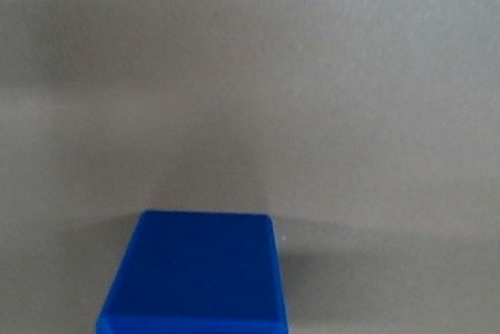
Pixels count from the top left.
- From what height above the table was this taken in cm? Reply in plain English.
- It's 19.2 cm up.
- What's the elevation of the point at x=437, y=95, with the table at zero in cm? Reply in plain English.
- It's 0.0 cm up.
